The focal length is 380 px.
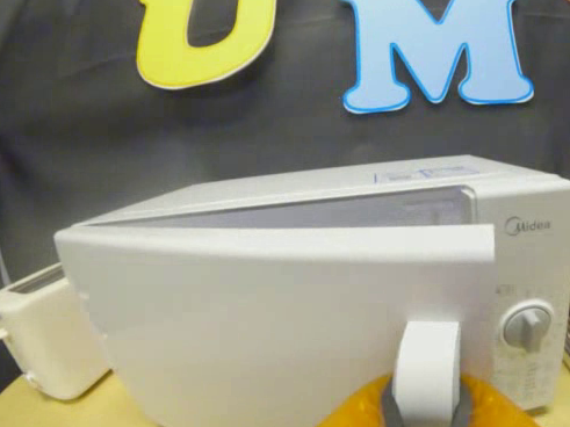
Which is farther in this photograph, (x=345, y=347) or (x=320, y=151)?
(x=320, y=151)

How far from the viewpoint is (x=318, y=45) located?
62.0cm

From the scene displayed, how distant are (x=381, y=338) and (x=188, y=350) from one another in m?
0.11

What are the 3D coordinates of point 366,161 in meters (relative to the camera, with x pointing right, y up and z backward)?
(0.141, 0.104, -0.637)

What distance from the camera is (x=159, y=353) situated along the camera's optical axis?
0.641 ft

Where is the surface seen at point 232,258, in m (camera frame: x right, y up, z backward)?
(-0.022, -0.020, -0.149)

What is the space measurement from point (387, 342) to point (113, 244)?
14.7 cm

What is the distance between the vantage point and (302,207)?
0.26 meters

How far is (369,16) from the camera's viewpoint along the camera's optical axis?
0.59 meters

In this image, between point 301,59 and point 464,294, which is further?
point 301,59

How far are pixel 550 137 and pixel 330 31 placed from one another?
0.48 m

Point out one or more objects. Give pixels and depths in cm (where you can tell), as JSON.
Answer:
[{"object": "white microwave", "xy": [309, 292], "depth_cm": 13.8}, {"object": "toaster", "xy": [40, 340]}]

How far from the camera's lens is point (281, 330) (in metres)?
0.15

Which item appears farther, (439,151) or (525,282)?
(439,151)

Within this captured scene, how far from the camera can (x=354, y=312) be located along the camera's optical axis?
0.437 ft

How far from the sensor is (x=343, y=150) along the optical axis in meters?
0.64

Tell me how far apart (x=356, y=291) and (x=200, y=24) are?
0.72m

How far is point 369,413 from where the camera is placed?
10.1 centimetres
